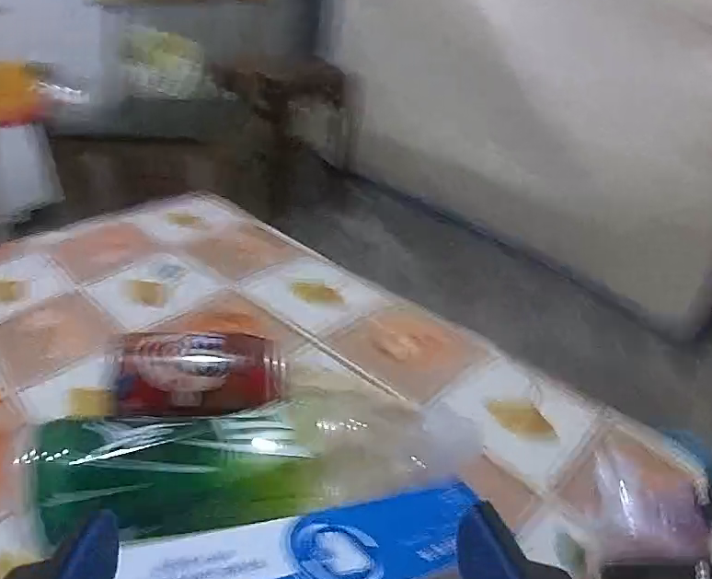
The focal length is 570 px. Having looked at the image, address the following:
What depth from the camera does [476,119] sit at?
5.352 feet

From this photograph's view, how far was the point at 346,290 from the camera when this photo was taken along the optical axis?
18.88 inches

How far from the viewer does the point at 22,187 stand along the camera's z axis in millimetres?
1462

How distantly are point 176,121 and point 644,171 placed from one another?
1.16 m

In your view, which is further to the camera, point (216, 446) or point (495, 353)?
point (495, 353)

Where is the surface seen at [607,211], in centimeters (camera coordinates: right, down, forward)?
(69.4, -23.1, 145.2)

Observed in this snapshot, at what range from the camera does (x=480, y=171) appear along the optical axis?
1685 millimetres

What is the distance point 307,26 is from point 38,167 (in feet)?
3.43

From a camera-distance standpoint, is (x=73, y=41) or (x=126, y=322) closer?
(x=126, y=322)

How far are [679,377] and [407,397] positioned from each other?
1.14 m

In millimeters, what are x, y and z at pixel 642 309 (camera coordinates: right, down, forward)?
(811, 31, 1460)

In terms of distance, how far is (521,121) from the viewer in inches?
60.66

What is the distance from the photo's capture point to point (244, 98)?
4.355ft

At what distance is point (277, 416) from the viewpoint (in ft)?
0.85

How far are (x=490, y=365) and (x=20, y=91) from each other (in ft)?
6.12

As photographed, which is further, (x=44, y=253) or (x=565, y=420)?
(x=44, y=253)

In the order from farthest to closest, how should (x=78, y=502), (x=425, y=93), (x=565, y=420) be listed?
(x=425, y=93)
(x=565, y=420)
(x=78, y=502)

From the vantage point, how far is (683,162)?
126.2 centimetres

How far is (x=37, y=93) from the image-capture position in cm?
161.9

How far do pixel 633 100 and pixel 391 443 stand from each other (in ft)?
4.46

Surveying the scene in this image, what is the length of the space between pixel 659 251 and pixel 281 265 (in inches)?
49.21

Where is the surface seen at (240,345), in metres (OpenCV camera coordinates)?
(-0.061, 0.029, 0.297)

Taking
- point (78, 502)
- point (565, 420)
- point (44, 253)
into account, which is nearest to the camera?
point (78, 502)
